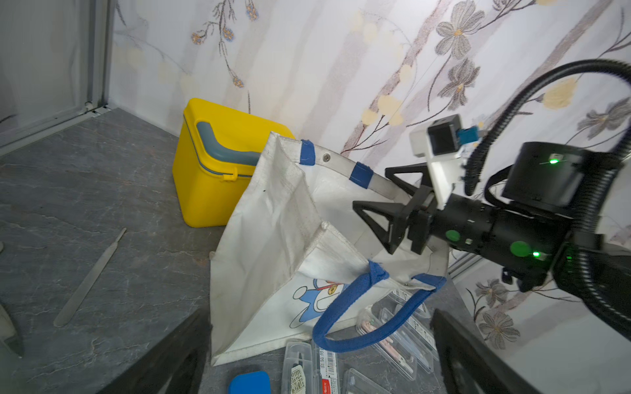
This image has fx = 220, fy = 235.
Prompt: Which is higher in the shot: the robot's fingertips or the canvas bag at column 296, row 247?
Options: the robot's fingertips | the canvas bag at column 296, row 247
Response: the canvas bag at column 296, row 247

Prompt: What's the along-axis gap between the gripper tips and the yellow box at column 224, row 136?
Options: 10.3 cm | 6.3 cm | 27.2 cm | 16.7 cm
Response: 27.2 cm

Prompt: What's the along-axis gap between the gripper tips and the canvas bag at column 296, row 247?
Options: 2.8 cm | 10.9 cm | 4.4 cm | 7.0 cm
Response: 10.9 cm

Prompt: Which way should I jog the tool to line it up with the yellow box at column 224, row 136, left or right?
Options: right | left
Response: left

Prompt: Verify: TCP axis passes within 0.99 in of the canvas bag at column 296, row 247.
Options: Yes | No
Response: No

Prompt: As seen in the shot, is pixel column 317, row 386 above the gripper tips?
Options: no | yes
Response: no

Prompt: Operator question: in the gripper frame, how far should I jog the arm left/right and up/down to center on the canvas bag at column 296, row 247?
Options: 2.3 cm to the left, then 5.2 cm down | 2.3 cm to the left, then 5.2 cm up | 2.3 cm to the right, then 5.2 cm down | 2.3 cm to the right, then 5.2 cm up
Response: 2.3 cm to the left, then 5.2 cm down

